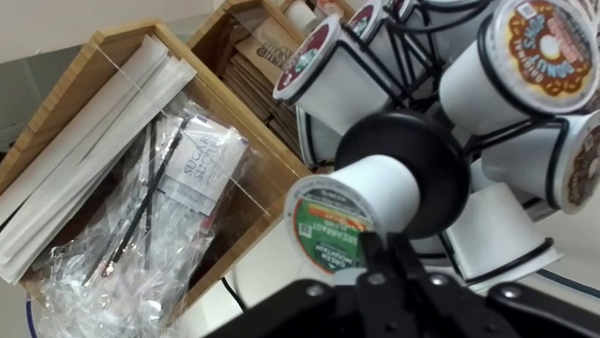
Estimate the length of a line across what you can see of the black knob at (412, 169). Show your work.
True span ≈ 6.3 cm
Endpoints: (360, 120), (460, 213)
Span in pixels = √((460 - 360)² + (213 - 120)²) = 137 px
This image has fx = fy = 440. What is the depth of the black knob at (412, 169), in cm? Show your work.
Distance from the camera = focal length × true span / span in pixels = 440 × 6.3 / 137 = 20.2 cm
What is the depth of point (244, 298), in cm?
95.4
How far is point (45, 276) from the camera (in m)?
0.334
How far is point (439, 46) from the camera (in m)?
0.255
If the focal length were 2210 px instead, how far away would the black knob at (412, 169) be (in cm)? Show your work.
Distance from the camera = focal length × true span / span in pixels = 2210 × 6.3 / 137 = 101.6 cm
